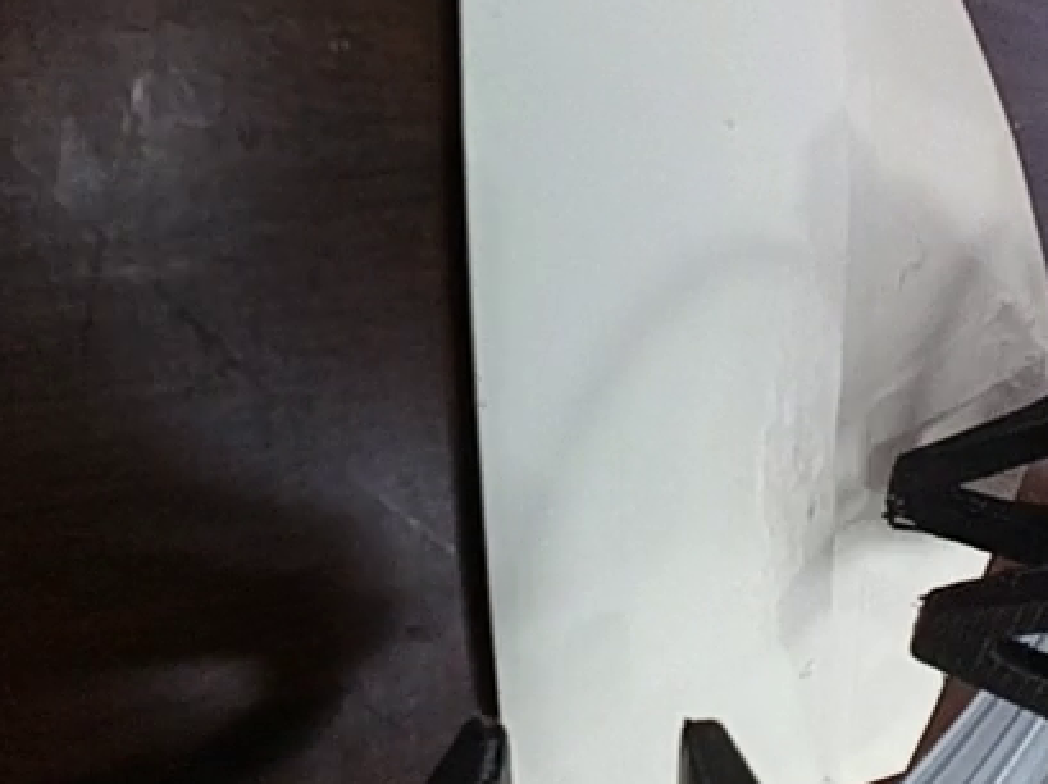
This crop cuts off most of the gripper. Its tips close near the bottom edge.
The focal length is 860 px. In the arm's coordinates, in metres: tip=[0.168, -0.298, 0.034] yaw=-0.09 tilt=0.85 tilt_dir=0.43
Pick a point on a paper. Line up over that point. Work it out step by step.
Paper: at (759, 272)
Spot straight below the gripper: (451, 677)
Offset right in the picture ≈ 0.064 m
Offset up in the picture ≈ 0.056 m
Picture right, in the arm's axes = (cos(yaw), sin(yaw)) = (cos(-0.09), sin(-0.09)) = (0.996, -0.090)
Picture up, in the arm's axes = (-sin(yaw), cos(yaw)) = (0.090, 0.996)
Move = offset right · picture right + offset up · picture up = 0.064 · (0.996, -0.090) + 0.056 · (0.090, 0.996) = (0.069, 0.050) m
Target = tip + move = (0.168, -0.298) + (0.069, 0.050) = (0.237, -0.248) m
Length of the move = √(0.069² + 0.050²) = 0.085 m
Lined up to begin with (within 0.02 m)? 0.085 ≥ 0.02, so no
